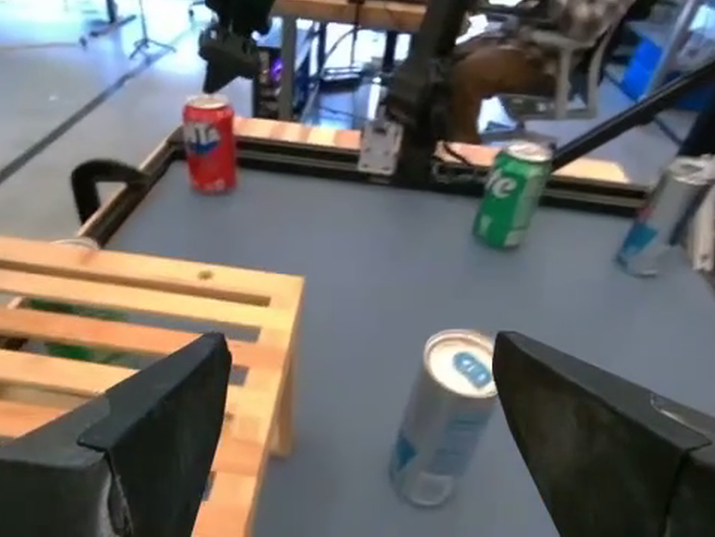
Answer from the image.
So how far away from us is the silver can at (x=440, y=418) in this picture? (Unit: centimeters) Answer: 29.0cm
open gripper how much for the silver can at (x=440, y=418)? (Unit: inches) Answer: 1.9in
